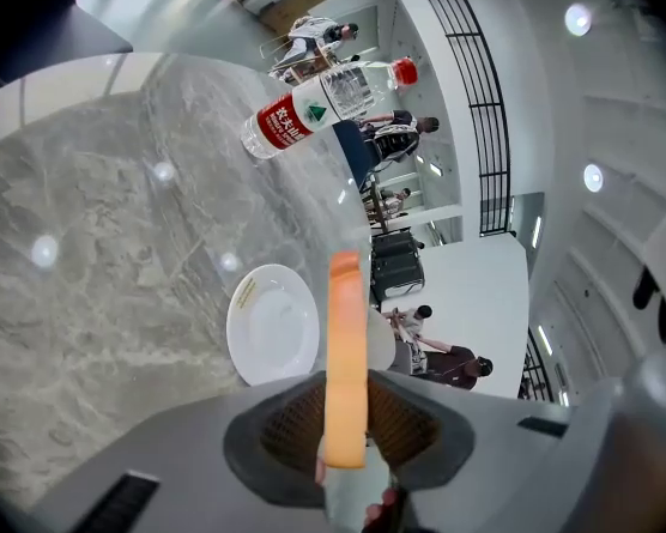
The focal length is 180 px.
How far away does the plate sit from the point where this was shot? It may not be in the frame, in which case answer 'absent'.
=> 0.6 ft
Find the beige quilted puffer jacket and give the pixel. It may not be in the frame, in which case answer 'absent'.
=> absent
